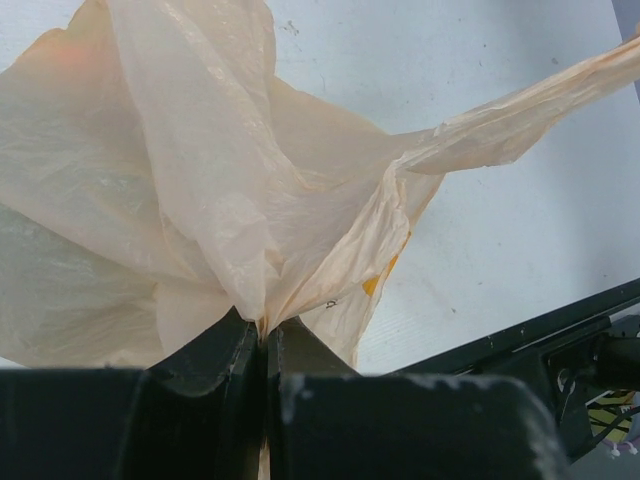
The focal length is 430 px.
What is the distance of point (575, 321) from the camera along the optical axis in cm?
56.2

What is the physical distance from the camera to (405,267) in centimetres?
44.9

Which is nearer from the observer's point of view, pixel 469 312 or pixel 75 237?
pixel 75 237

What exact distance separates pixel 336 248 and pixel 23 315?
0.25 meters

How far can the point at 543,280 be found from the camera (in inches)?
21.46

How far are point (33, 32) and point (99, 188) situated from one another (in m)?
0.16

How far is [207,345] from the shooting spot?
3.49 inches

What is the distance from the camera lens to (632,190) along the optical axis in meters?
0.66

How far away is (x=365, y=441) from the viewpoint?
0.03 m

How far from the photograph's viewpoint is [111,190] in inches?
10.35

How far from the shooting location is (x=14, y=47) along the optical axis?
1.001 ft

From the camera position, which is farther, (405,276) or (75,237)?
(405,276)

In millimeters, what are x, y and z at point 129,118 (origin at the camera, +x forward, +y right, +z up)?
(265, -121, 77)

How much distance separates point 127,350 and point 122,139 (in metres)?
0.14

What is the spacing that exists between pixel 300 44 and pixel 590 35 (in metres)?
0.50

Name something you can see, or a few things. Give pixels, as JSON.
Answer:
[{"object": "plastic bag", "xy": [161, 180]}]

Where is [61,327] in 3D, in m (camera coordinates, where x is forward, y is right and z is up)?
(0.271, -0.171, -0.058)

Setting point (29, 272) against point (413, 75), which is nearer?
point (29, 272)
